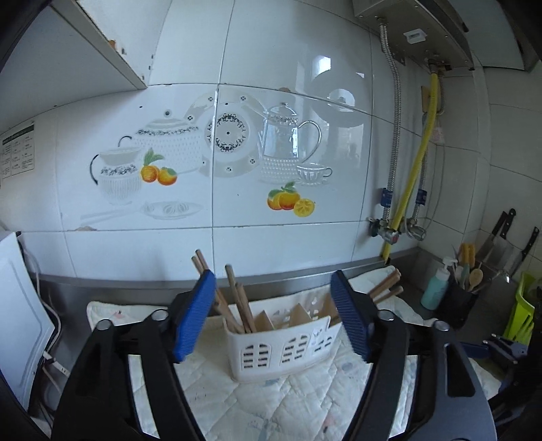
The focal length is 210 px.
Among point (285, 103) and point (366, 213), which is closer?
point (285, 103)

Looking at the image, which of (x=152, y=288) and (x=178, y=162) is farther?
(x=152, y=288)

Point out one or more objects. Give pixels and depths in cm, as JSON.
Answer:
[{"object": "white caddy", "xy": [280, 349], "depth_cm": 26.3}]

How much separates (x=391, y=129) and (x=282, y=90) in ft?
0.96

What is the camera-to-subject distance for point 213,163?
12.92 inches

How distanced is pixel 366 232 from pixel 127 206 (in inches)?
20.72

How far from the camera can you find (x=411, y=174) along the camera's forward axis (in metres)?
0.42

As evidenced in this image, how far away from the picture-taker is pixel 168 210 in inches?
12.84

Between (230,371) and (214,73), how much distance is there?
513mm

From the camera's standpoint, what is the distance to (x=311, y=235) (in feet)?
1.43

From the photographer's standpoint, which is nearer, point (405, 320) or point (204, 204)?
point (204, 204)

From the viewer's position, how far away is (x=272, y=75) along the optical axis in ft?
1.01

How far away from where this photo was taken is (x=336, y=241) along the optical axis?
46.3 centimetres

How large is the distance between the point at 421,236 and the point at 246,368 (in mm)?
514

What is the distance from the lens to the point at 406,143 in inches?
17.76

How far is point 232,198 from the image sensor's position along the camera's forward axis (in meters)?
0.36

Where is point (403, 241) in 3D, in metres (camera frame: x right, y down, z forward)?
(0.406, 0.069, 0.555)

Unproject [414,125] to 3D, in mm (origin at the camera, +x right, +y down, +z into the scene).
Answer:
(397, -263, 445)
